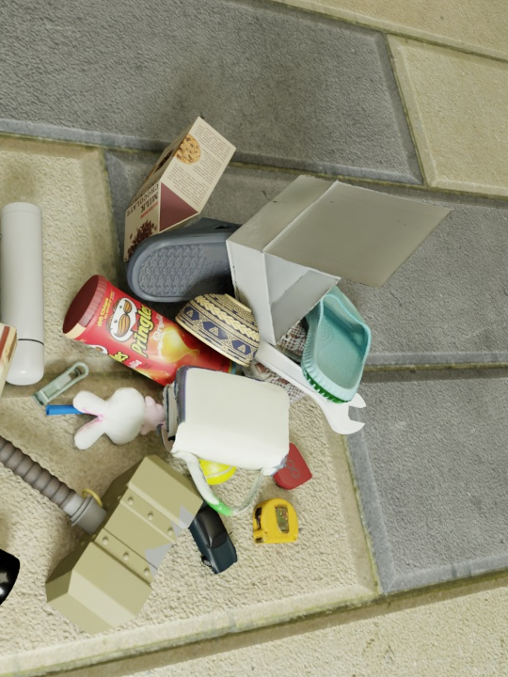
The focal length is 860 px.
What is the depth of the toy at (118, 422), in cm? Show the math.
Opposite edges: (79, 428), (164, 421)
Real size across the line of sight: about 10.5 cm
Apparent size = sqrt((164 - 79)^2 + (428 - 421)^2) = 85 px
Distance from the camera = focal length * real size / apparent size = 860 * 10.5 / 85 = 106.2 cm
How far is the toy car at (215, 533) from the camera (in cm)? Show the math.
Opposite edges: (200, 507), (228, 568)
Real size across the line of sight: about 8.5 cm
Apparent size = sqrt((228 - 200)^2 + (568 - 507)^2) = 67 px
Distance from the camera = focal length * real size / apparent size = 860 * 8.5 / 67 = 109.1 cm
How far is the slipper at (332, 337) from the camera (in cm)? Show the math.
Opposite edges: (341, 291), (331, 401)
Real size across the line of sight: about 15.7 cm
Apparent size = sqrt((341 - 331)^2 + (401 - 291)^2) = 110 px
Distance from the camera = focal length * real size / apparent size = 860 * 15.7 / 110 = 122.7 cm
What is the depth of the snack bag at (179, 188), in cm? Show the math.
Opposite edges: (213, 127), (124, 261)
Real size across the line of sight: about 22.1 cm
Apparent size = sqrt((213 - 124)^2 + (261 - 127)^2) = 161 px
Distance from the camera = focal length * real size / apparent size = 860 * 22.1 / 161 = 118.0 cm
